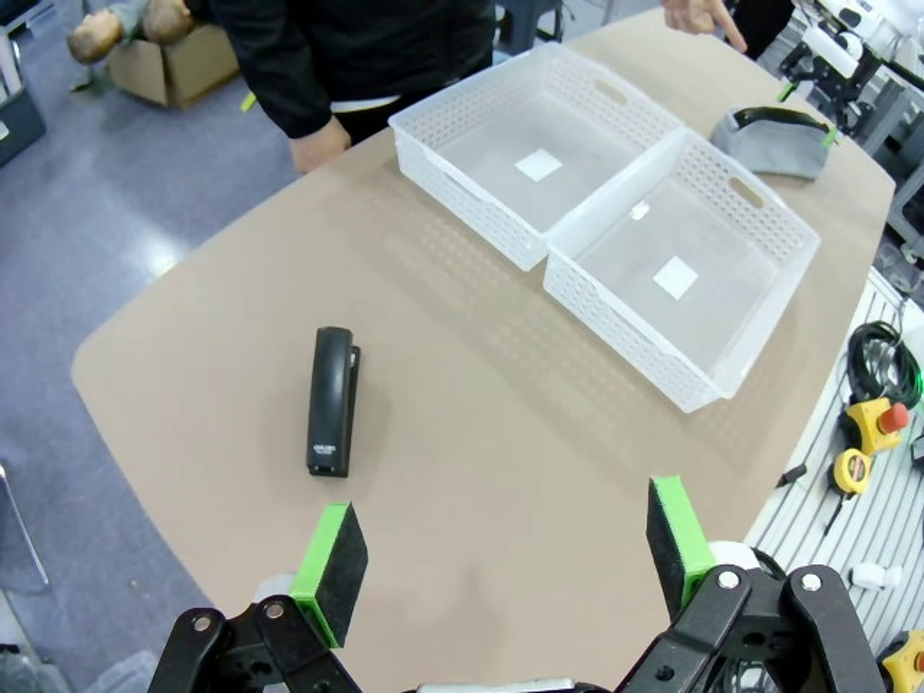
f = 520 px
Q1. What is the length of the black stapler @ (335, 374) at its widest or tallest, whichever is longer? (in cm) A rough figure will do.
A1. 12

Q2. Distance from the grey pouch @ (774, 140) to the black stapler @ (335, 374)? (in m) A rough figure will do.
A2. 0.67

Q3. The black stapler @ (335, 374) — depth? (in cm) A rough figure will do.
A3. 40

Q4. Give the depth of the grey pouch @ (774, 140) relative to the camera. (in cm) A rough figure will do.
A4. 62

